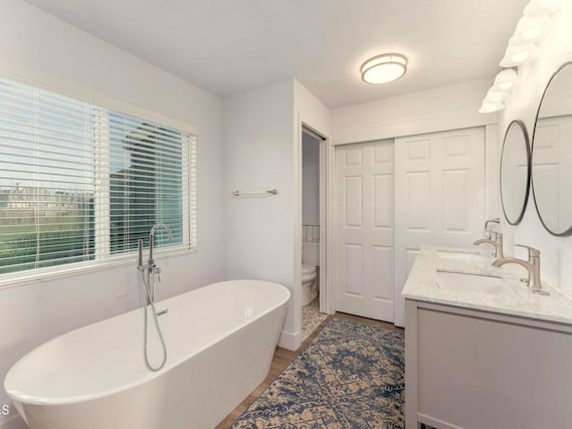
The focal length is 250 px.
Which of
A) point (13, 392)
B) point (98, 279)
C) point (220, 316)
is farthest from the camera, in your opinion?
point (220, 316)

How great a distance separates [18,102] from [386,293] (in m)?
3.37

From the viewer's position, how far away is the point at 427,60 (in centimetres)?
202

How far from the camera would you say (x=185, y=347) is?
194 cm

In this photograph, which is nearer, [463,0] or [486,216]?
[463,0]

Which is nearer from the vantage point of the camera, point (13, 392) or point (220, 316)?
point (13, 392)

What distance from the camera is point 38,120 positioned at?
1.52 meters

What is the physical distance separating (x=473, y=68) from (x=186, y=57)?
94.4 inches

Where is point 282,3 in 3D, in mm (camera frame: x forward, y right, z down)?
(1464, -16, -1231)

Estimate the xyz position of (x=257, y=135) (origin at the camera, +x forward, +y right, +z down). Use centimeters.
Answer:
(249, -28, -79)

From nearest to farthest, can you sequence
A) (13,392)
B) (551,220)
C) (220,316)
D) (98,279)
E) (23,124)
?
(13,392), (551,220), (23,124), (98,279), (220,316)

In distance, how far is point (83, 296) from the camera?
1689 millimetres

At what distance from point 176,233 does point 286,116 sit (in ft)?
4.94

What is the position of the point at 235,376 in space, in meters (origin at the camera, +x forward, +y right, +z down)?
(1.56, -0.31, 1.01)

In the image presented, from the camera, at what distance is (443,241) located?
2.51 m

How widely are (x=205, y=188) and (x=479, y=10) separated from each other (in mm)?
2448

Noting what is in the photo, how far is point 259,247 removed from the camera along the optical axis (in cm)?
251

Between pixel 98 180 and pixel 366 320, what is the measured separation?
114 inches

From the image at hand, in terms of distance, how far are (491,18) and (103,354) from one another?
3183 mm

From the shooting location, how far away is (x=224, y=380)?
147cm

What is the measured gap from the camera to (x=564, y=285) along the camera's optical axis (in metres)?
1.17

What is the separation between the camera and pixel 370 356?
7.05 ft

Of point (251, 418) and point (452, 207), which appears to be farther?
point (452, 207)
